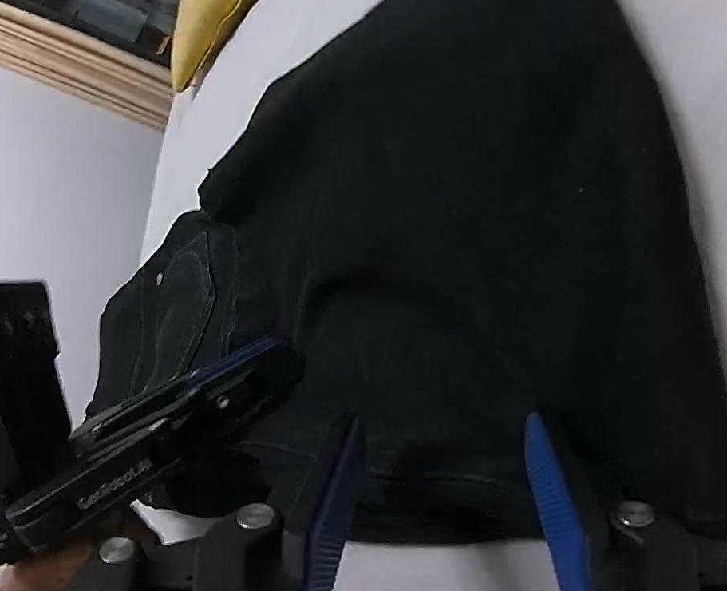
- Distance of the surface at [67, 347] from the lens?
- Close to 47.6 inches.
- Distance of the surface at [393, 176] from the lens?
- Close to 6.8 inches.
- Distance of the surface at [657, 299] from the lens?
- Close to 3.9 inches.
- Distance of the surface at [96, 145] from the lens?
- Close to 71.5 inches.
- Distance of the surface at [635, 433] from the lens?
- Close to 3.9 inches.
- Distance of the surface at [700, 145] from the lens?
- Close to 4.2 inches.
